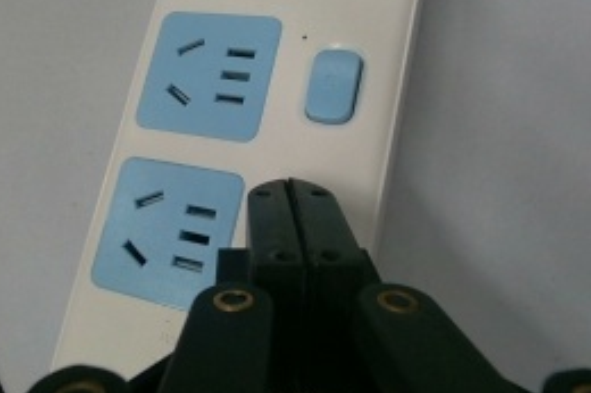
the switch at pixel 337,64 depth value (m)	0.117
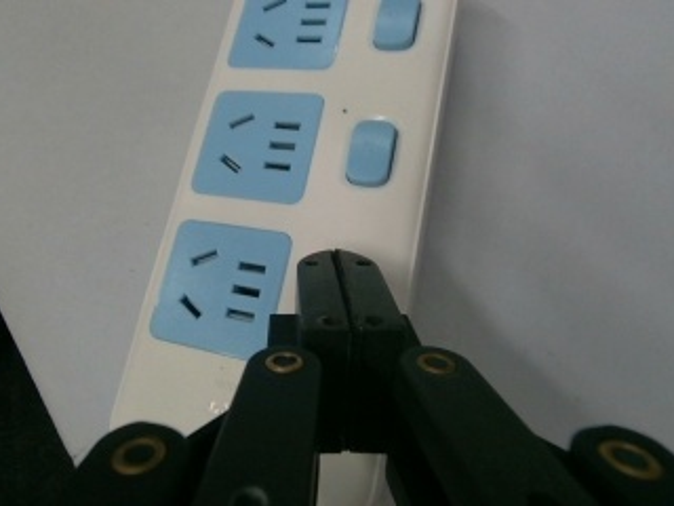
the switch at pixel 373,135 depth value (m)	0.121
